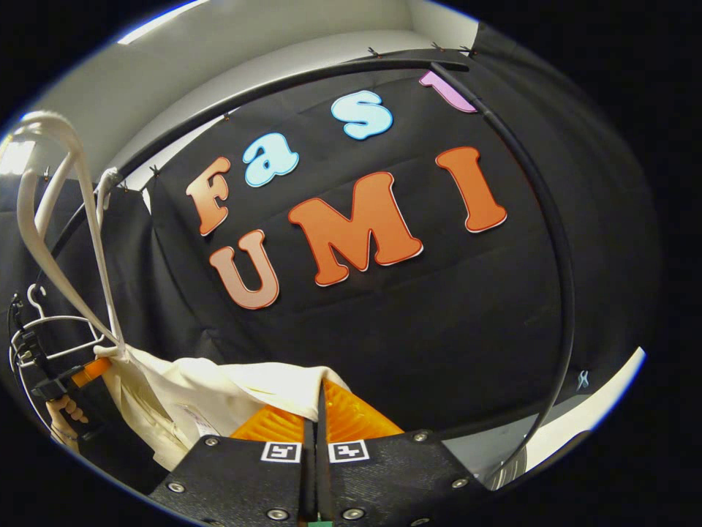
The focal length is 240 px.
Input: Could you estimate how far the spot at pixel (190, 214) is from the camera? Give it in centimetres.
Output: 91.9 centimetres
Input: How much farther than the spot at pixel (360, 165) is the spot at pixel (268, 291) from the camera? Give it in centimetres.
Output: 11.6 centimetres
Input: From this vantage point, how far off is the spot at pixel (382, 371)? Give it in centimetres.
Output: 83.1 centimetres
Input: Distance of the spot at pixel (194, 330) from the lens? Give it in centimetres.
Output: 91.4 centimetres
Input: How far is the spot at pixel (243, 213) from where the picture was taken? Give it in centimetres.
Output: 84.4 centimetres
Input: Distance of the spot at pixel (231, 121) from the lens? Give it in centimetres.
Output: 85.6 centimetres
